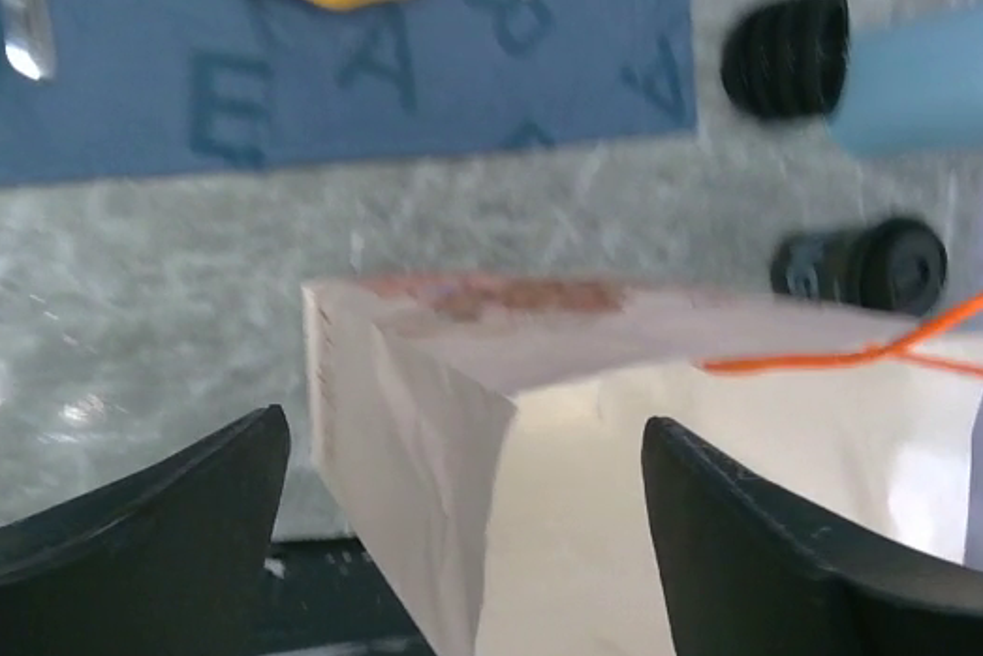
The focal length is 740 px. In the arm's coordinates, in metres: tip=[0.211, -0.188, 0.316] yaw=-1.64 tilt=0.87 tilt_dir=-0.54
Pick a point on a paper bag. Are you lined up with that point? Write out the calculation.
Paper bag: pixel (483, 405)
Spot straight below the gripper: (230, 310)
Gap right in the picture ≈ 0.031 m
Gap up in the picture ≈ -0.007 m
Picture right, in the arm's axes = (cos(yaw), sin(yaw)) = (cos(-1.64), sin(-1.64)) = (-0.069, -0.998)
Picture up, in the arm's axes = (-sin(yaw), cos(yaw)) = (0.998, -0.069)
Move = gap right × picture right + gap up × picture up = 0.031 × (-0.069, -0.998) + (-0.007) × (0.998, -0.069) = (-0.009, -0.030) m
Target = tip + move = (0.211, -0.188) + (-0.009, -0.030) = (0.202, -0.218) m
Distance to move = √((-0.009)² + (-0.030)²) = 0.031 m
Lined up (within 0.02 m)? 0.031 ≥ 0.02, so no
